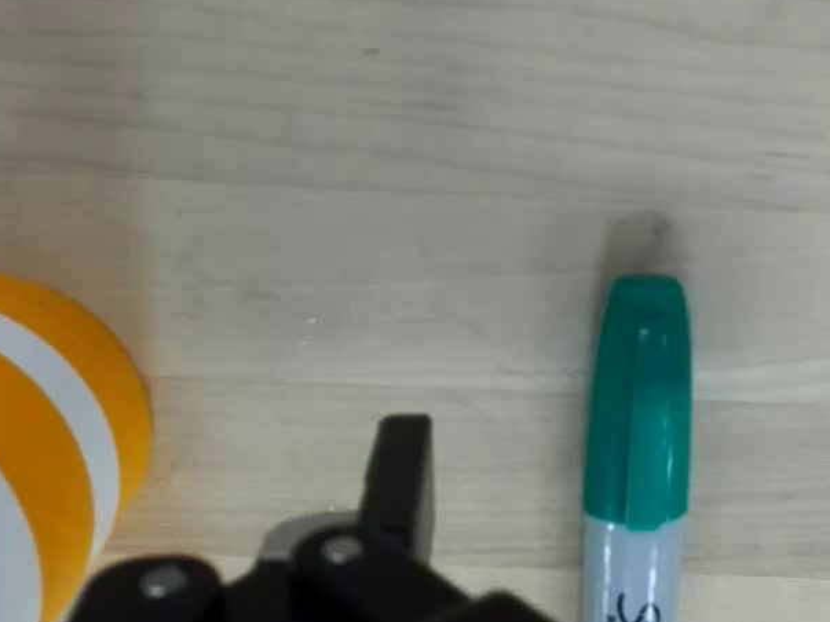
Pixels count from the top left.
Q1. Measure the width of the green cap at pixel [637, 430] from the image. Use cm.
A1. 2.1

